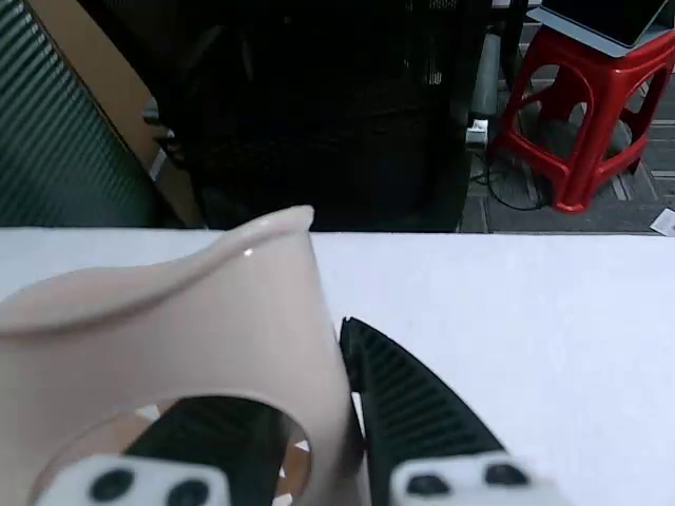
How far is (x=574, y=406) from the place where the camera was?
312 millimetres

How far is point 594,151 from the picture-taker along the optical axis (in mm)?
1117

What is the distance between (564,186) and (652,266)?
917mm

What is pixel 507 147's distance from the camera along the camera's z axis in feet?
4.267

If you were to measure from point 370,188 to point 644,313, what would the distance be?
0.424 metres

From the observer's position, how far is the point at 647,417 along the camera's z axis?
305 mm

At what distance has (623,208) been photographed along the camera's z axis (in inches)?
49.77

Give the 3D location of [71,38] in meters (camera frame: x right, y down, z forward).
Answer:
(-0.506, -0.394, 0.871)

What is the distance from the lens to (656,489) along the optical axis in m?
0.281

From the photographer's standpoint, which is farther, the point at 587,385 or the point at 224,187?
the point at 224,187

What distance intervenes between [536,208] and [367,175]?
0.761 m

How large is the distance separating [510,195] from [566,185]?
146 mm

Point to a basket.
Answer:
(212, 316)

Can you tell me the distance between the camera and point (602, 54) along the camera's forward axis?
0.971 m

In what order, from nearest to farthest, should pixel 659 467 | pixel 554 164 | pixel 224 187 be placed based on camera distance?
pixel 659 467
pixel 224 187
pixel 554 164

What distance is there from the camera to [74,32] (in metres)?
0.875

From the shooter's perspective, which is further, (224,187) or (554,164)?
(554,164)

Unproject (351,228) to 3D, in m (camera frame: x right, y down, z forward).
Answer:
(0.007, -0.041, 0.766)
